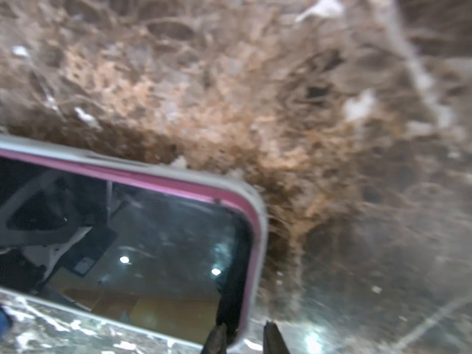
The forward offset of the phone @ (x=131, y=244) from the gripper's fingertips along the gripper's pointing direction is 0.012 m.
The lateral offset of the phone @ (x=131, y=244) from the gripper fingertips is 0.043 m to the left.
